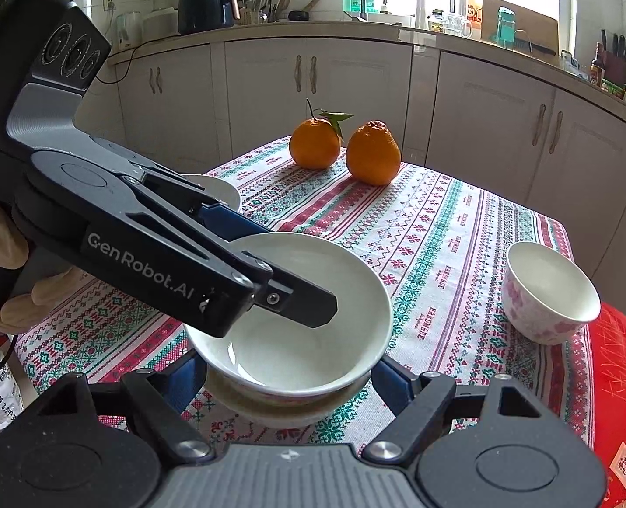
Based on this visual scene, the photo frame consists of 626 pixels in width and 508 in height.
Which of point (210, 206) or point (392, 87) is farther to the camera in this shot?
point (392, 87)

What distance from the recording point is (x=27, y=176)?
2.51 inches

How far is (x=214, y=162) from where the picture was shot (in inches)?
57.91

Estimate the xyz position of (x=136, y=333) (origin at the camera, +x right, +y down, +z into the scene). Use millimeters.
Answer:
(-143, 63, 231)

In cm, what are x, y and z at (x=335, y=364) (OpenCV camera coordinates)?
(1.2, 5.6, 16.0)

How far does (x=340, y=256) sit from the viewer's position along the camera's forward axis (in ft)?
0.593

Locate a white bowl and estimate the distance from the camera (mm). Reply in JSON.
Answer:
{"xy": [293, 355], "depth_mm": 168}

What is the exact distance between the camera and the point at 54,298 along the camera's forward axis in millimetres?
119

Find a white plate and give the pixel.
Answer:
[217,189]

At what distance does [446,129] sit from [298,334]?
0.984 metres

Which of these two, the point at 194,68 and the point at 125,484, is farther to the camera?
the point at 194,68

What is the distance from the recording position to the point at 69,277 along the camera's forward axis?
0.124m

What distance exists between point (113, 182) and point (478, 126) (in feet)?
3.446

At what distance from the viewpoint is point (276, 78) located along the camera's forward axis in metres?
1.096

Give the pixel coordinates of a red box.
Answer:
(620, 417)

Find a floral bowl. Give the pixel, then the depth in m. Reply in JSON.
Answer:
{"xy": [550, 293], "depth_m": 0.265}

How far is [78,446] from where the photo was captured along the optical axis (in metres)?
0.044

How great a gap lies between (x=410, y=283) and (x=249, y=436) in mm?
199

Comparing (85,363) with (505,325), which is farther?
(505,325)

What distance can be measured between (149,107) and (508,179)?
1676mm

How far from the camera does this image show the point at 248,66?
1.109 m
